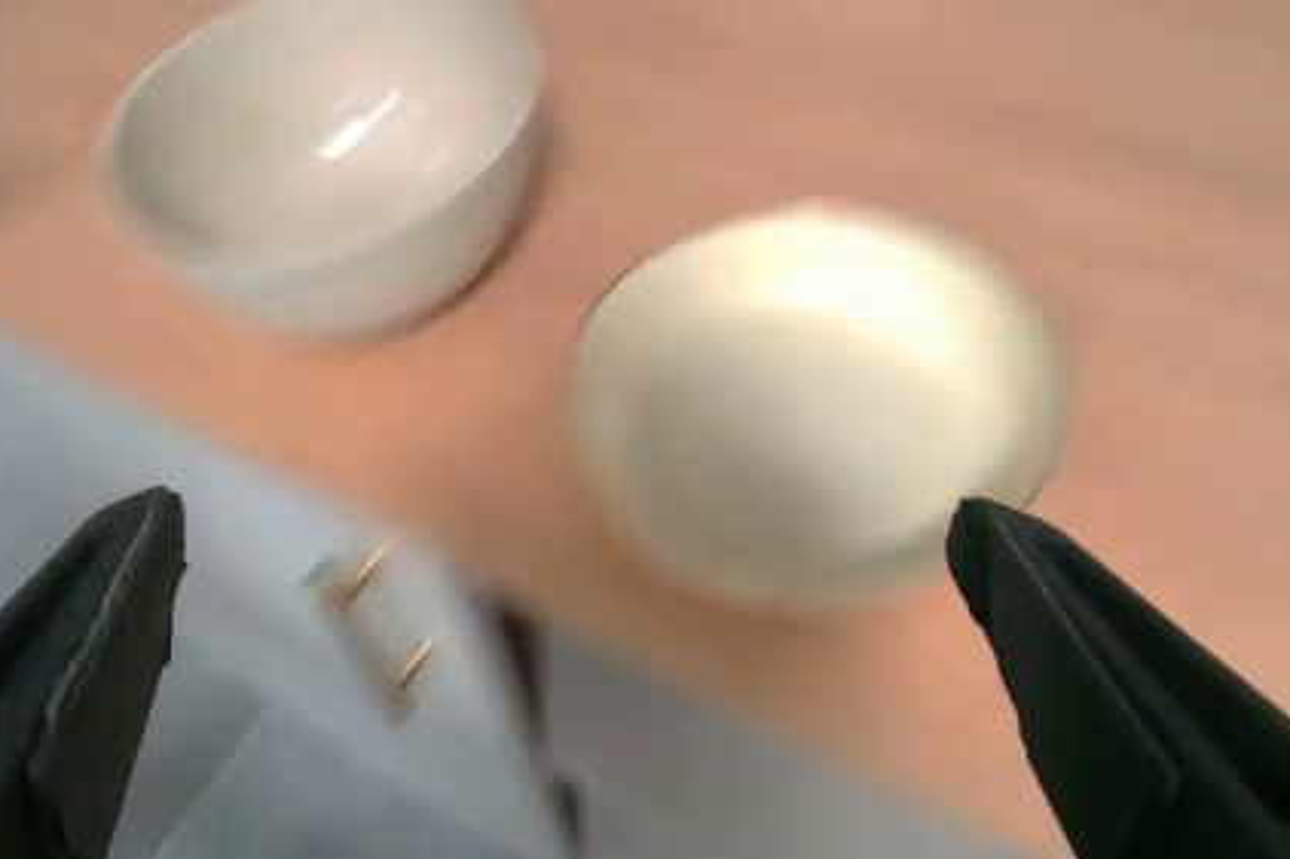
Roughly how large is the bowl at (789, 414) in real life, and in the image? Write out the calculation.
True span ≈ 13.8 cm
Endpoints: (588, 482), (1046, 329)
Span in pixels = √((1046 − 588)² + (482 − 329)²) = 483 px
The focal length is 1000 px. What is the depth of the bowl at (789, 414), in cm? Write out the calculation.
Distance from the camera = focal length × true span ÷ span in pixels = 1000 × 13.8 ÷ 483 = 28.6 cm
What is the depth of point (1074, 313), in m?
0.306
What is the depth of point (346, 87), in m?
0.348
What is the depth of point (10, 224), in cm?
40.6
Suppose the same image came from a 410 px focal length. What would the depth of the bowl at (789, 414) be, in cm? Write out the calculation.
Distance from the camera = focal length × true span ÷ span in pixels = 410 × 13.8 ÷ 483 = 11.7 cm
